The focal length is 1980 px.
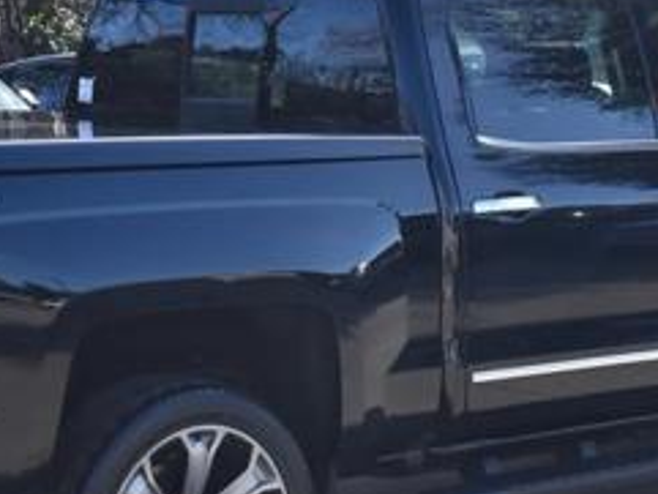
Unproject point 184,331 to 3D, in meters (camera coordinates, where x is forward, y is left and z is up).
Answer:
(5.18, 0.38, -0.22)

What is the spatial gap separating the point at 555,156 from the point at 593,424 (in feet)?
2.76

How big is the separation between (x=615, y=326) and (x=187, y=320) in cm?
143

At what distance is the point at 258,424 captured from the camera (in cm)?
512

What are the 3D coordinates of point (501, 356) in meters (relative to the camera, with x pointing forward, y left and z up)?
(5.62, -0.49, -0.31)

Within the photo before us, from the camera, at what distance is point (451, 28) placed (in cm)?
570

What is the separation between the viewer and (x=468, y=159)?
5.55 m

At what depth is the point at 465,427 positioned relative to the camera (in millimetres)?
5656

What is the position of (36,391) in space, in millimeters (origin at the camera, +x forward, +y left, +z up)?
(4711, 698, -346)

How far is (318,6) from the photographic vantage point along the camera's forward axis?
19.1 ft

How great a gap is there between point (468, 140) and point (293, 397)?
87cm

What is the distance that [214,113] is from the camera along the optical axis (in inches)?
241

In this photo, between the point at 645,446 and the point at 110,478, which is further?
the point at 645,446

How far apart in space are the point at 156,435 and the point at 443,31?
4.99 feet

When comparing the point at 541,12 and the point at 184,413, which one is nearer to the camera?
the point at 184,413

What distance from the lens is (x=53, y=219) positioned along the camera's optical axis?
469 centimetres

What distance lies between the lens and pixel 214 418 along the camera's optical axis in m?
5.04

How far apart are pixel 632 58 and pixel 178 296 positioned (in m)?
1.90

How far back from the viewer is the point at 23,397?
469cm

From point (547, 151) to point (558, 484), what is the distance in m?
0.98
